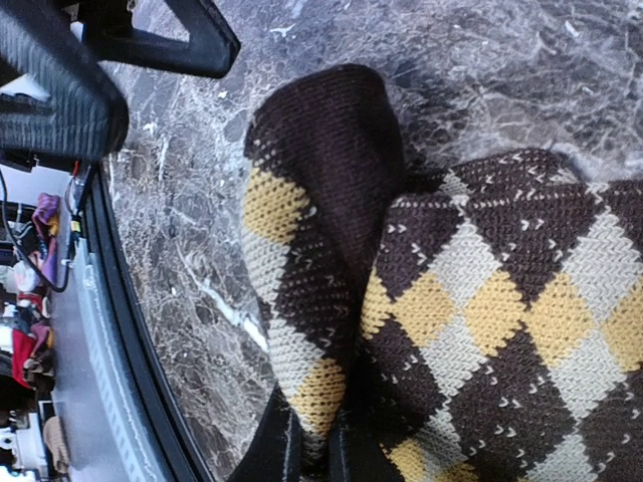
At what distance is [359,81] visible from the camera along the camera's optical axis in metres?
0.07

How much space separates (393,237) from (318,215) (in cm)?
1.6

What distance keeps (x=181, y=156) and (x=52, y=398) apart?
0.60 meters

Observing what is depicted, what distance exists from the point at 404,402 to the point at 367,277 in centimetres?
2.9

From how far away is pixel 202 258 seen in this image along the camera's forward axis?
0.15 meters

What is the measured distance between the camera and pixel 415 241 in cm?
6.7

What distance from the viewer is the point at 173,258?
173mm

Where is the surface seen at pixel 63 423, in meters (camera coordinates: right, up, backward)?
(-0.400, -0.295, -0.397)

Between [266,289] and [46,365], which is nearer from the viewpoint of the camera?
[266,289]

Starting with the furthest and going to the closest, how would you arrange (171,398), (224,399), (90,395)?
(90,395), (171,398), (224,399)

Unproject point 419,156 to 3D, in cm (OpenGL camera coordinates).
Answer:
(3.0, 2.3, -9.0)

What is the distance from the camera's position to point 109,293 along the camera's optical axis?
9.83 inches

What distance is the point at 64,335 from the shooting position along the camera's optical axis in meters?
0.38

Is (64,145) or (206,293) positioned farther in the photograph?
(206,293)

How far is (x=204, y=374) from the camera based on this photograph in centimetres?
14.4

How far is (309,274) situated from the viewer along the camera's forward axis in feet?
0.23

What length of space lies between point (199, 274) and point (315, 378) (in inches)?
4.08

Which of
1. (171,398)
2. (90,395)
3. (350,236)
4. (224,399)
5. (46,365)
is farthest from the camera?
(46,365)

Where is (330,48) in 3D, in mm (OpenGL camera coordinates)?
(7, 73, -118)

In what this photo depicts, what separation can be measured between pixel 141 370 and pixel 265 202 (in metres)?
0.18

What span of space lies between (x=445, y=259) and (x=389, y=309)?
0.02 metres

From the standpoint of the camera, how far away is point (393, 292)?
0.227 ft

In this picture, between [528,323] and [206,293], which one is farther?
[206,293]
